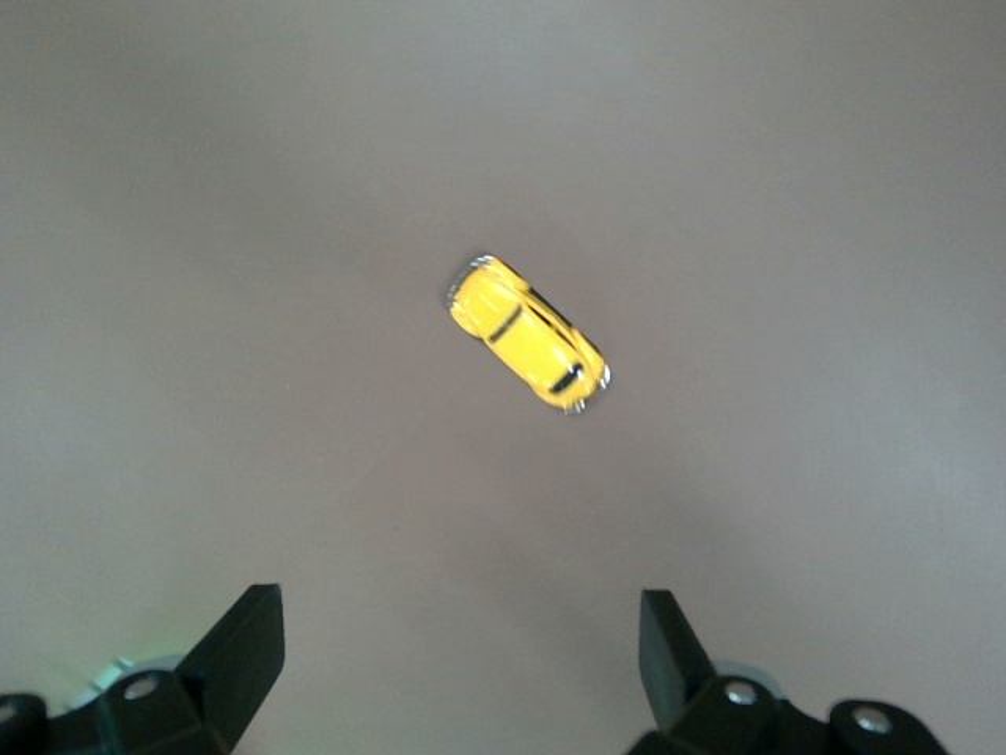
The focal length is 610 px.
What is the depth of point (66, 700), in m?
0.532
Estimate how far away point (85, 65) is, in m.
0.396
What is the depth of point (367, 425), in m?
0.428
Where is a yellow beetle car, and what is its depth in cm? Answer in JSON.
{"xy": [497, 307], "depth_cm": 36.6}
